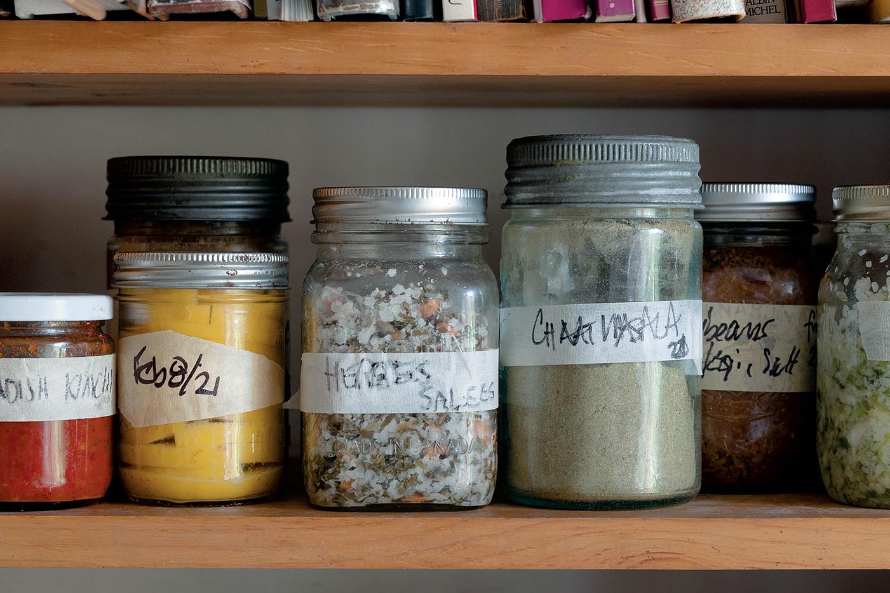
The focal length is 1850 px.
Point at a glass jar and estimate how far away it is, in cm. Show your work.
Position in the image: (600, 320)
Endpoints: (600, 506), (604, 139)
Apparent size = √((604 − 600)² + (506 − 139)²) = 367 px
Real size ≈ 15.1 cm
Distance from the camera = focal length × real size / apparent size = 1850 × 15.1 / 367 = 76.1 cm
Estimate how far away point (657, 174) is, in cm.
75.8
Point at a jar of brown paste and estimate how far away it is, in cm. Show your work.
Position in the image: (758, 336)
Endpoints: (758, 183), (758, 487)
Apparent size = 487 − 183 = 304 px
Real size ≈ 13.4 cm
Distance from the camera = focal length × real size / apparent size = 1850 × 13.4 / 304 = 81.5 cm
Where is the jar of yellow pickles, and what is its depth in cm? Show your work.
Position in the image: (201, 376)
Endpoints: (199, 501), (201, 252)
Apparent size = √((201 − 199)² + (501 − 252)²) = 249 px
Real size ≈ 10.4 cm
Distance from the camera = focal length × real size / apparent size = 1850 × 10.4 / 249 = 77.3 cm
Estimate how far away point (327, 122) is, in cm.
91.3
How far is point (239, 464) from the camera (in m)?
0.777
